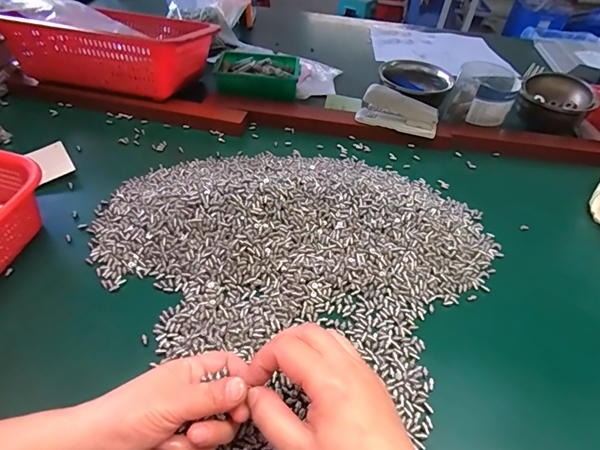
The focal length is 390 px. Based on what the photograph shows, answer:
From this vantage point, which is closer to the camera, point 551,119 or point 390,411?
point 390,411

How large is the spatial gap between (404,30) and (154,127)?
744mm

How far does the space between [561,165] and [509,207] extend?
0.129 meters

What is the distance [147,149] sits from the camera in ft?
1.933

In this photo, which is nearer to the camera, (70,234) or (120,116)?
(70,234)

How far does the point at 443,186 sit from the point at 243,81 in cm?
37.9

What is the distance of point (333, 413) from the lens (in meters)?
0.226

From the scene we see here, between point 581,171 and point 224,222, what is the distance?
21.53 inches

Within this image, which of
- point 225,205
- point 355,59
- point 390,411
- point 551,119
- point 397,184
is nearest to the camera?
point 390,411

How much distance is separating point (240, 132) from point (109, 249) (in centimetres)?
29.2

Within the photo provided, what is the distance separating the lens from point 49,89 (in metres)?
0.664

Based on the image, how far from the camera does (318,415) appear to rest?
0.229 metres

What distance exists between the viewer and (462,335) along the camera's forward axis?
0.585 meters

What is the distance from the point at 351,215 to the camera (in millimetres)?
477

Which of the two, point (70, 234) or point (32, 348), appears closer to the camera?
point (32, 348)

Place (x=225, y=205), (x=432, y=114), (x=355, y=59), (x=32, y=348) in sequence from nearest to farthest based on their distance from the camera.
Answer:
1. (x=32, y=348)
2. (x=225, y=205)
3. (x=432, y=114)
4. (x=355, y=59)

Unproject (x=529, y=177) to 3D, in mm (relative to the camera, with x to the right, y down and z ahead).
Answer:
(352, -73, 600)

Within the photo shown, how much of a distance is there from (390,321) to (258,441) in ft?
0.549

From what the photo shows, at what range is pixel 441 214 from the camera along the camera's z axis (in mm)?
491

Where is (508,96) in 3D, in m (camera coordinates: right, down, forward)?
(0.332, -0.205, 0.625)

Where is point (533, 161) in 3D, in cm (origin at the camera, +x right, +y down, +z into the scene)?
(37.1, -10.0, 62.3)

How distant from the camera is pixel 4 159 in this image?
44.7cm

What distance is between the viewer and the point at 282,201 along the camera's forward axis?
0.463m
